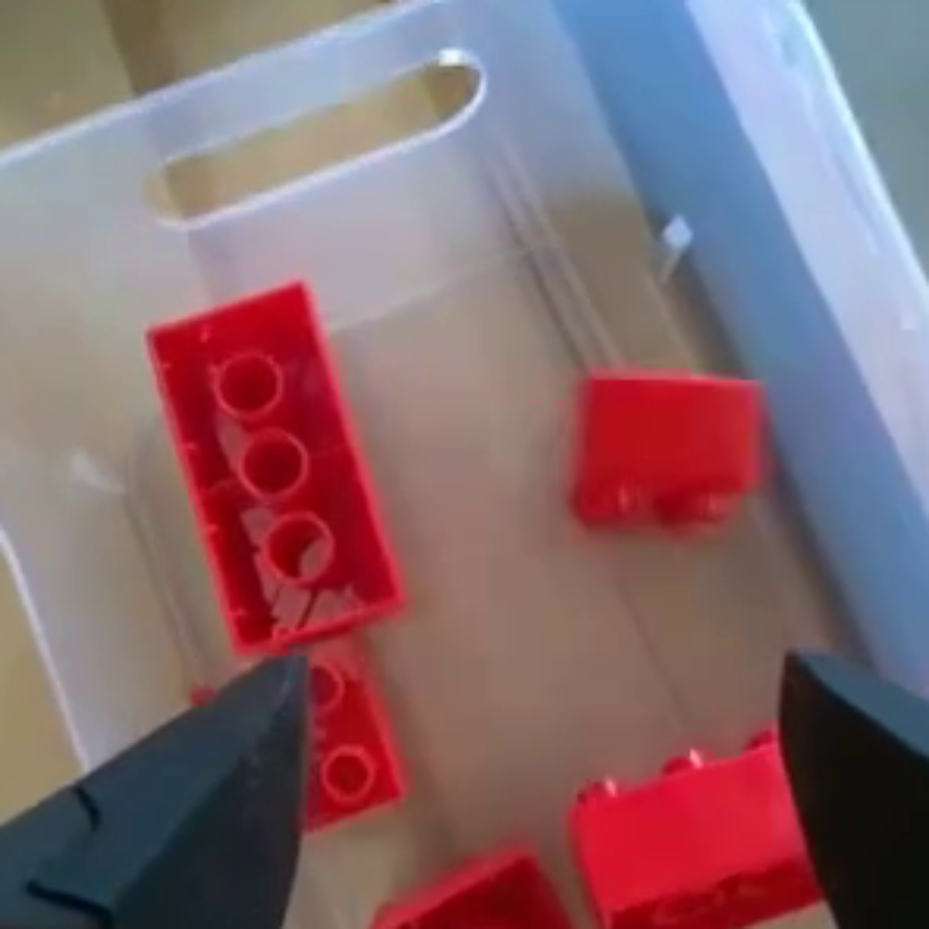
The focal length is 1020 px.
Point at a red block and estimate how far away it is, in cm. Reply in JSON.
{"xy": [274, 472], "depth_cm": 18.7}
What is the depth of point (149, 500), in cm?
21.0
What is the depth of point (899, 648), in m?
0.202
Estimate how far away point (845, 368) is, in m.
0.205
